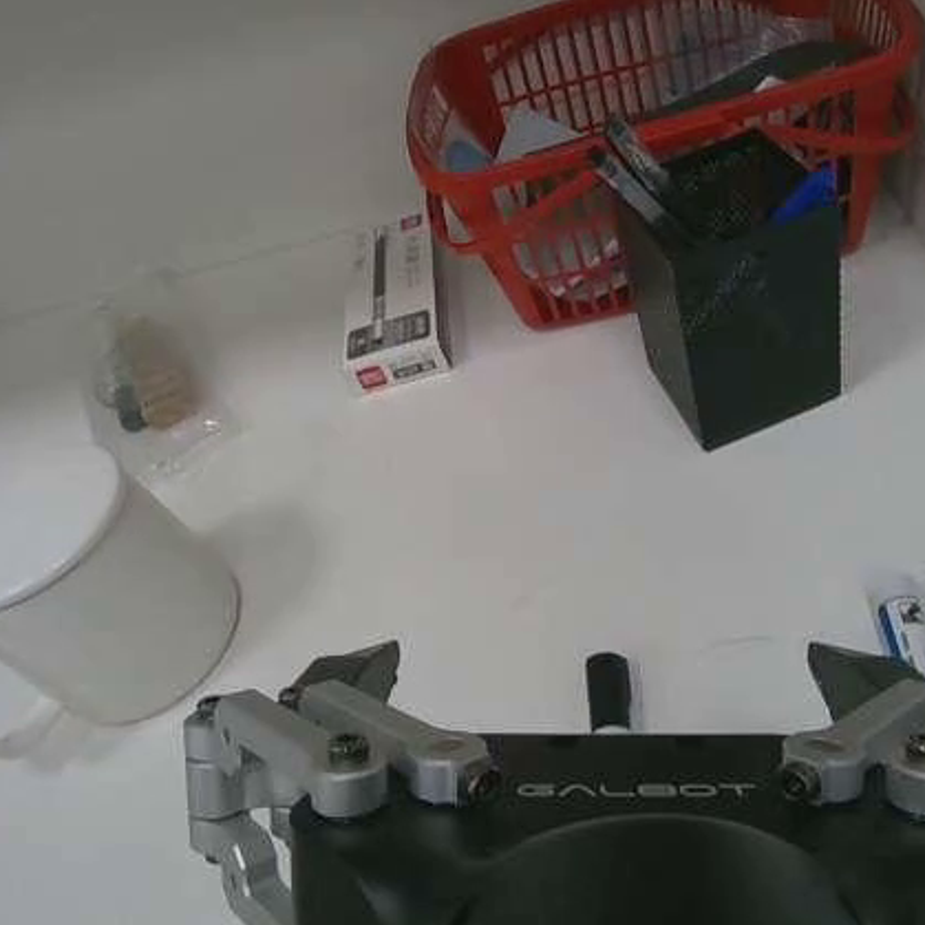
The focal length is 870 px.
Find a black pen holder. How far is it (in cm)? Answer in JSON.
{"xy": [736, 299], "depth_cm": 35.0}
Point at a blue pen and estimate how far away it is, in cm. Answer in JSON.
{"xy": [906, 628], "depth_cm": 30.8}
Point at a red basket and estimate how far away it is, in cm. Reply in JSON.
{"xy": [641, 82], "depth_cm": 53.7}
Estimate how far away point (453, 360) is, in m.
0.497
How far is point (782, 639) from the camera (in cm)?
33.5
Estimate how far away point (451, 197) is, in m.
0.413
